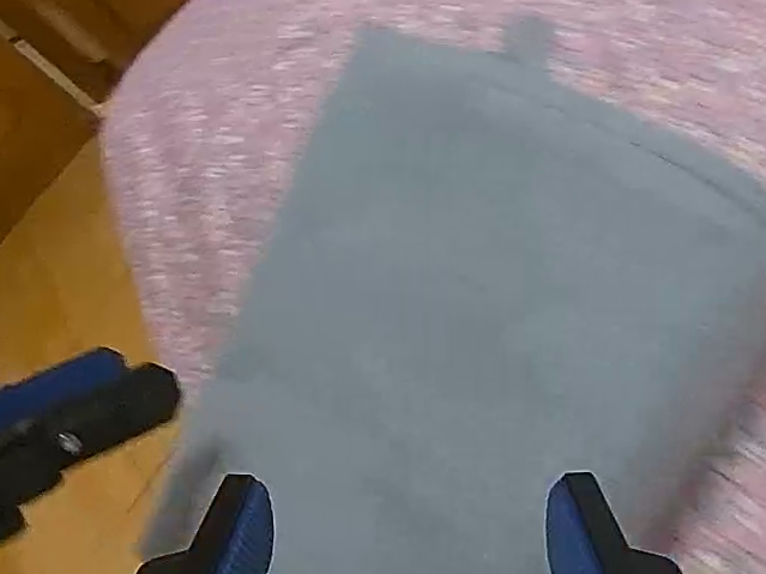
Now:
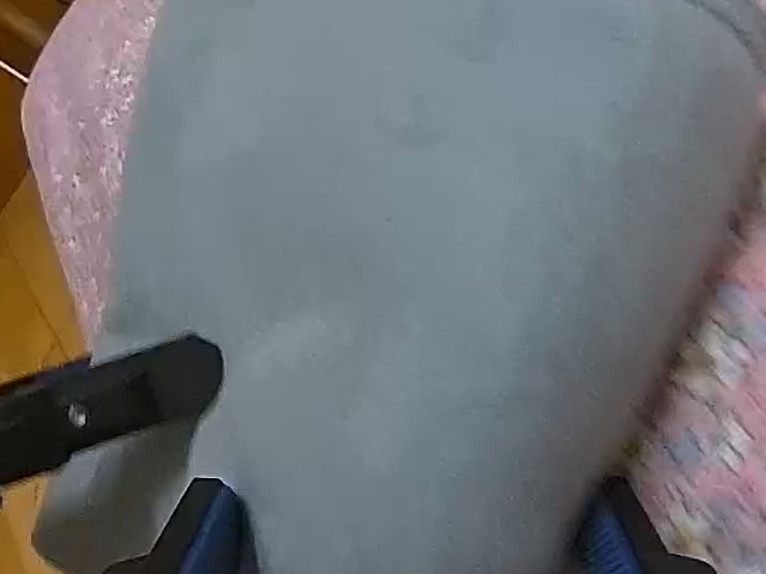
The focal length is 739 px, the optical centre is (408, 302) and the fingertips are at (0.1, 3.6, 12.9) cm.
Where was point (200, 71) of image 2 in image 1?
[347, 185]
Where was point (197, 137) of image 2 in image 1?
[334, 235]
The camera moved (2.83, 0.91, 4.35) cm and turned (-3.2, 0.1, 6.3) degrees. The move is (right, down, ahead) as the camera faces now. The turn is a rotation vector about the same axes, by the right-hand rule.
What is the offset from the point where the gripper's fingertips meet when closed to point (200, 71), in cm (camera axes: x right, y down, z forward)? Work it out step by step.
Same point in image 1: (347, 185)
Lens distortion: too large to triangulate
Depth: about 15.6 cm
Right of the camera: about -4.7 cm
Down from the camera: about -5.2 cm
From the fingertips = (right, down, depth) - fingertips = (-4.7, -5.2, 15.6) - (0.1, 3.6, 12.9) = (-4.8, -8.8, 2.7) cm
Between the fingers? no
